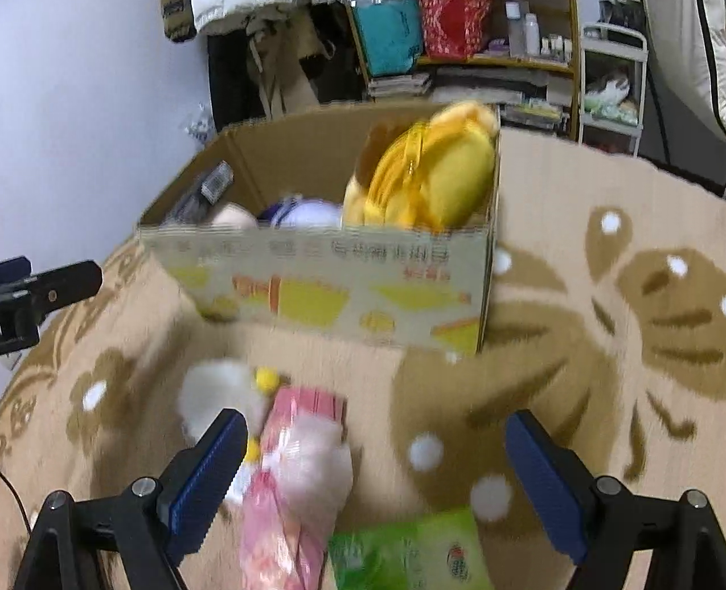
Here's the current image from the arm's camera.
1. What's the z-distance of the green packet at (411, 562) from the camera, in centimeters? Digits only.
12.5
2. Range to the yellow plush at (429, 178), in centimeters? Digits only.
16.1
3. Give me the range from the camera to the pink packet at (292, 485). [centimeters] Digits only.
17.2
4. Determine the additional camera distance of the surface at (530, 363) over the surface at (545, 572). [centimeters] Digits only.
8.3
